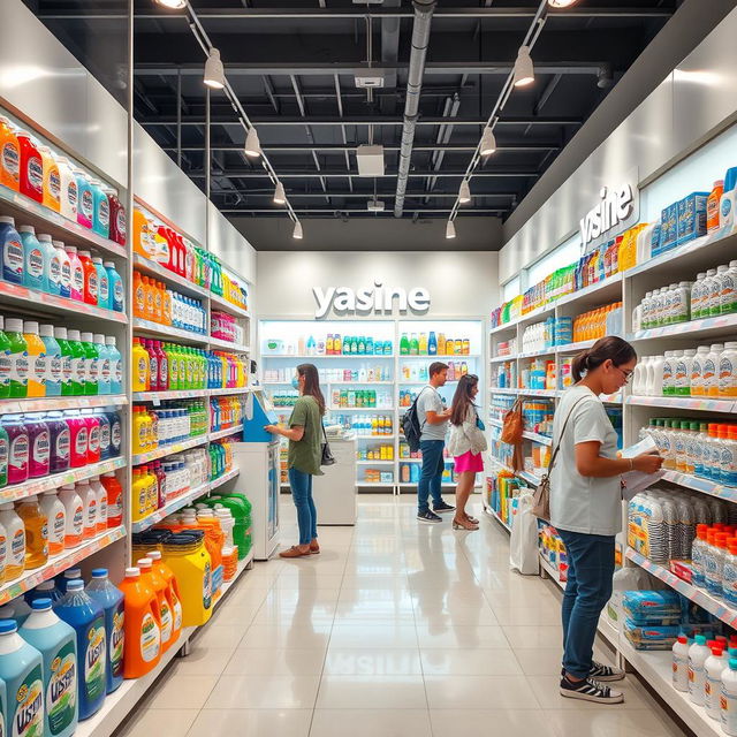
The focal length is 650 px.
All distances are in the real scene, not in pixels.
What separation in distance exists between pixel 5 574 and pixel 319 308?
811 cm

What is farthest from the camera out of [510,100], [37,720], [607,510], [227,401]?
[510,100]

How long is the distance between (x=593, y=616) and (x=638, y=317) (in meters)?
1.62

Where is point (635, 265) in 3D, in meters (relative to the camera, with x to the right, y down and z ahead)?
(1.54, -0.60, 3.76)

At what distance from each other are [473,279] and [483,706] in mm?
7762

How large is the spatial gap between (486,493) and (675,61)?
18.0 feet

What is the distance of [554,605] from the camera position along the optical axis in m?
4.84

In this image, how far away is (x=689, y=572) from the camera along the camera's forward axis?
3.03 m

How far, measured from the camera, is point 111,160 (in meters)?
3.60

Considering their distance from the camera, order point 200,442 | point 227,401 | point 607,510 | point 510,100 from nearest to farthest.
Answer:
point 607,510, point 200,442, point 227,401, point 510,100

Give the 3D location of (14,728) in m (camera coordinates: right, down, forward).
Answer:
(-1.15, 1.17, 2.12)

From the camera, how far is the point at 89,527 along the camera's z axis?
3043 mm

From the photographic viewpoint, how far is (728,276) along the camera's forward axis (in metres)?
2.76

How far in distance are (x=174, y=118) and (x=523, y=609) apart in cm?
635

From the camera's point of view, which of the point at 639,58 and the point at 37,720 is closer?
the point at 37,720

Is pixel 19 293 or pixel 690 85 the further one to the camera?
pixel 690 85

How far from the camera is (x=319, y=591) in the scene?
201 inches

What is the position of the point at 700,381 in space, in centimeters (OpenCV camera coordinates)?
(151, 6, 296)

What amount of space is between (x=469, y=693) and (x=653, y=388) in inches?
73.6

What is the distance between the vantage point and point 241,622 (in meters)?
4.44

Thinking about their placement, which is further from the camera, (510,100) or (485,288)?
(485,288)

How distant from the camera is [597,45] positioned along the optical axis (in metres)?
6.07

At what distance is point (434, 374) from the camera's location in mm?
7785
